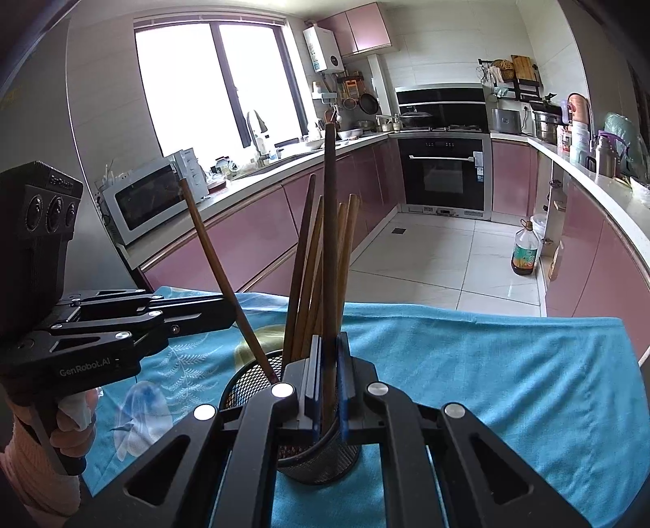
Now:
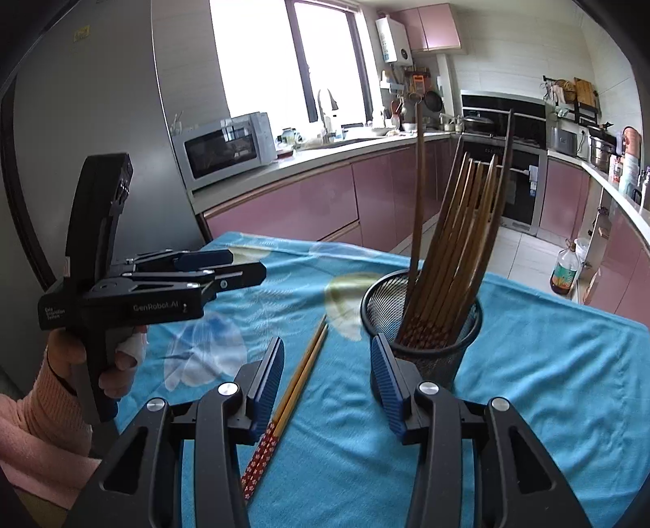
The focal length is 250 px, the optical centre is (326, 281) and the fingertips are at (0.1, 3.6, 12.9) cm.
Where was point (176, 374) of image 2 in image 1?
[123, 445]
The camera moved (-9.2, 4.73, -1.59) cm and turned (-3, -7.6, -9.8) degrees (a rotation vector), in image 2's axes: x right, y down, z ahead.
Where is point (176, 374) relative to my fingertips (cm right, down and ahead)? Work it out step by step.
In image 1: (123, 445)
Lens distortion: too large to triangulate
Depth by eye ~ 26.4 cm
Right of the camera ~ -19.3 cm
Down from the camera ~ 12.0 cm
Offset = (right, down, depth) - fingertips = (-19.3, 12.0, 26.4) - (0.1, 3.6, 12.9) = (-19.4, 8.4, 13.5) cm
Between the fingers? no
